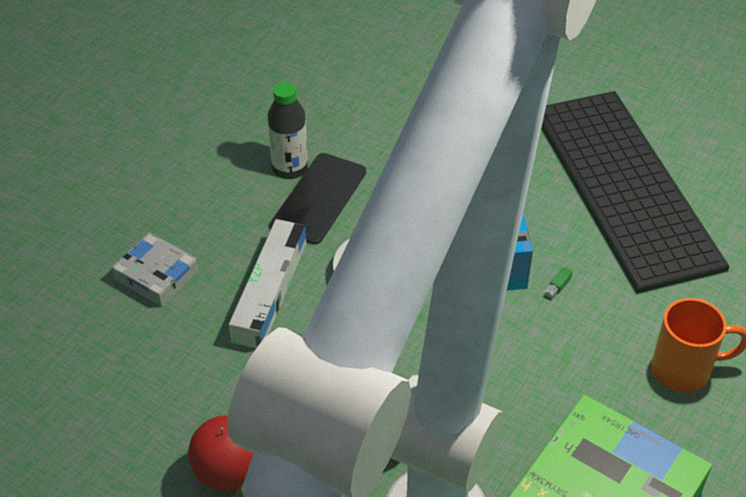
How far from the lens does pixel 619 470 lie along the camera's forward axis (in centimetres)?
136.3

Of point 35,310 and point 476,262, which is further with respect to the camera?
point 35,310

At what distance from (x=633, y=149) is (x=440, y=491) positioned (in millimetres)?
692

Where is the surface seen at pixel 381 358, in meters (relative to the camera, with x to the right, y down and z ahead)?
(0.006, 0.073, 0.834)

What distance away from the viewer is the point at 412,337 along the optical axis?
1561 mm

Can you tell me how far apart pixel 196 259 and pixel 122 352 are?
0.17m

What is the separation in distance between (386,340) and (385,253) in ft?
0.19

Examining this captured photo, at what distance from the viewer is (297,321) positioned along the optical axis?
1578 mm

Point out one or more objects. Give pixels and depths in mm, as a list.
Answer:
- mug (688, 359): 1459 mm
- plug (559, 282): 1602 mm

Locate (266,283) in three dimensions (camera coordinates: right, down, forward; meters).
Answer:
(-0.134, 0.043, 1.570)

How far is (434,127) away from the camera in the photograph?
2.853 feet

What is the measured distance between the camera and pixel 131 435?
1.47 metres

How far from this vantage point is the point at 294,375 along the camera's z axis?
81.4cm

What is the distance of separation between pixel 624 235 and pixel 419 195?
85.4cm

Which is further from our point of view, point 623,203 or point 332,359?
point 623,203

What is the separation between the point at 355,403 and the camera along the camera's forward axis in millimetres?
799

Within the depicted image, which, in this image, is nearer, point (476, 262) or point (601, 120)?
point (476, 262)

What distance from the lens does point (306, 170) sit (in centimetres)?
174.6
